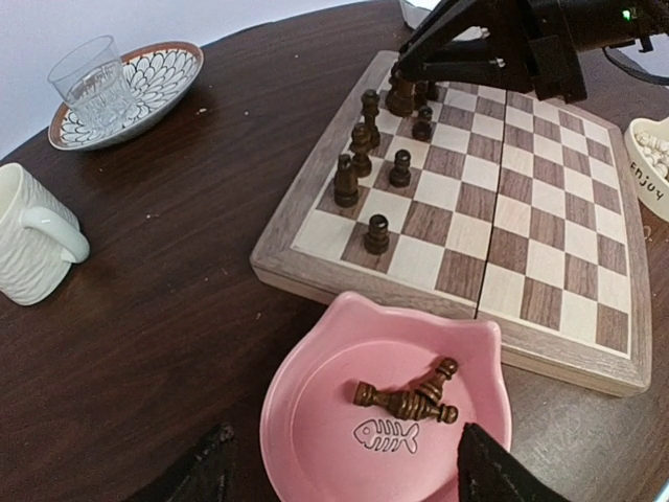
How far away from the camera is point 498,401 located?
16.1cm

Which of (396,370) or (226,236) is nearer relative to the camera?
(396,370)

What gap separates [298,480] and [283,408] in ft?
0.134

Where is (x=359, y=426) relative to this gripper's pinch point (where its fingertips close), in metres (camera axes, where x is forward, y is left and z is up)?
(0.089, -0.007, -0.039)

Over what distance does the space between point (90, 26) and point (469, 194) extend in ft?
1.703

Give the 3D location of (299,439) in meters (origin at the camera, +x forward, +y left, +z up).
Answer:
(0.178, 0.025, -0.099)

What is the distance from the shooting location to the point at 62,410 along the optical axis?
187mm

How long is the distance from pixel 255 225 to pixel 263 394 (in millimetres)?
125

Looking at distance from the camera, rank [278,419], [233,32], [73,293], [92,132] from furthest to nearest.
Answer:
[233,32], [92,132], [73,293], [278,419]

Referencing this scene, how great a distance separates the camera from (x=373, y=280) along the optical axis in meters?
0.208

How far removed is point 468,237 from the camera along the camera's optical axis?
0.727 ft

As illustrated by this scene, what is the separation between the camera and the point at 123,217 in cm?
27.0

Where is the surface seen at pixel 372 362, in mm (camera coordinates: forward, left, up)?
(199, -16, -59)

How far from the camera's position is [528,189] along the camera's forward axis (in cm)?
24.2

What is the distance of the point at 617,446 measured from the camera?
0.557ft

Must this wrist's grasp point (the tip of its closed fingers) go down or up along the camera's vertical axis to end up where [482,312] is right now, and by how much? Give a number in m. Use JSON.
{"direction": "up", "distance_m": 0.023}

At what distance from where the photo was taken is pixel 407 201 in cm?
23.6

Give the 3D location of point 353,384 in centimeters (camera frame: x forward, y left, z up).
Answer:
(19.3, -0.5, -7.0)

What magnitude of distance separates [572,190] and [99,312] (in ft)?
1.274

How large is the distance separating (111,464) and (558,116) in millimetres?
482

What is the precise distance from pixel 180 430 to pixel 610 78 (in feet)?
2.237

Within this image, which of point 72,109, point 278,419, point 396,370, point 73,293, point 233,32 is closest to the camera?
point 278,419

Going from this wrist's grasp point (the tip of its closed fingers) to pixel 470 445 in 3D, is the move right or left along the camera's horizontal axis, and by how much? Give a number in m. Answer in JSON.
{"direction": "right", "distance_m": 0.033}

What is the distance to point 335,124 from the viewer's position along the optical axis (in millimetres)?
278

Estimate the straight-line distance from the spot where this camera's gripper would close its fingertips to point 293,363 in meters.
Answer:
0.085

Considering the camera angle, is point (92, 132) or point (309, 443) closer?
point (309, 443)

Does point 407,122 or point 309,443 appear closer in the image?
point 309,443
